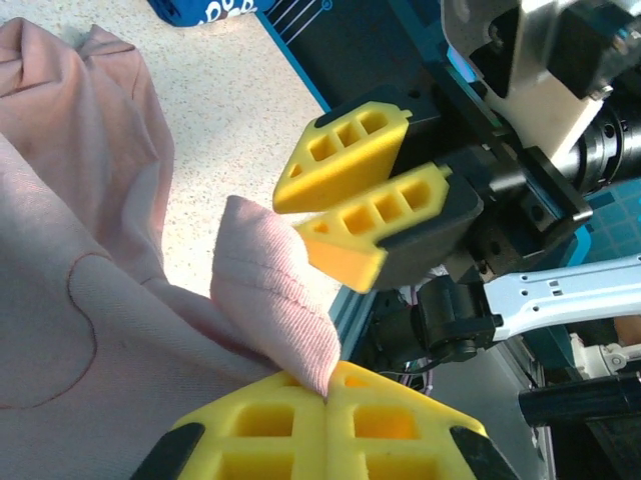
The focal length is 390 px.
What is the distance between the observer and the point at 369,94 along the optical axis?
16.6cm

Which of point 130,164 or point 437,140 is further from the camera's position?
point 130,164

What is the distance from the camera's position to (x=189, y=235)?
1.157 feet

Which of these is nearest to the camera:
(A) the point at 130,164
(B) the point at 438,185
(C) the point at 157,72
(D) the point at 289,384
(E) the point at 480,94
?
(D) the point at 289,384

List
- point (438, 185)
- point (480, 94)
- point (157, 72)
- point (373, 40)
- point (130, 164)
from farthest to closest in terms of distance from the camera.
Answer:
1. point (373, 40)
2. point (157, 72)
3. point (130, 164)
4. point (480, 94)
5. point (438, 185)

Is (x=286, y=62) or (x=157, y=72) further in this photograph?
(x=286, y=62)

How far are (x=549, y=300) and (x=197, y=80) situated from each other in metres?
0.449

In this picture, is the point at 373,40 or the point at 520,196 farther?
the point at 373,40

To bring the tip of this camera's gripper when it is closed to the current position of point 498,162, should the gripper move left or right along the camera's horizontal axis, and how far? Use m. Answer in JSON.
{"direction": "right", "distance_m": 0.064}

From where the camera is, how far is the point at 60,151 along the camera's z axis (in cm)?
26.7

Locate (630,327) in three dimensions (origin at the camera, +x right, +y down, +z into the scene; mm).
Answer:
(882, 251, 1097)

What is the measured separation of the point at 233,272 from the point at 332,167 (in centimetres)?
8.2

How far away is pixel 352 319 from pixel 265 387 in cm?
41.4

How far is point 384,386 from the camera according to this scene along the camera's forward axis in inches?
3.02

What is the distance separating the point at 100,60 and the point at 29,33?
0.049 m

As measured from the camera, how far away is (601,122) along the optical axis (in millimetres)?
173

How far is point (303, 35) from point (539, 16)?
622 millimetres

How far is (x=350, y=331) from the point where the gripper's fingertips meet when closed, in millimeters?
382

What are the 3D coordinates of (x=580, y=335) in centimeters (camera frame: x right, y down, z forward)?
(79.9, 29.6, 118.6)

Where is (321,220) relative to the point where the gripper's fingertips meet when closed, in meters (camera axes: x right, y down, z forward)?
(-0.001, -0.041, 0.052)

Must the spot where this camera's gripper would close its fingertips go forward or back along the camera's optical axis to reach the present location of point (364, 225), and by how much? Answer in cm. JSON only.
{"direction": "forward", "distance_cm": 5.3}

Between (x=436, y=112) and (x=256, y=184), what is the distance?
31.5 cm

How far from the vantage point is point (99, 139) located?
0.281 m

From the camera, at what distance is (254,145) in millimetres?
478

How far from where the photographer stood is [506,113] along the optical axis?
0.162m

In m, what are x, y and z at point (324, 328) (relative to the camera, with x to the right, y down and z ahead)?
(0.001, 0.019, 0.082)

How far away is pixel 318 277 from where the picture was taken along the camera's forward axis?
1.526 ft
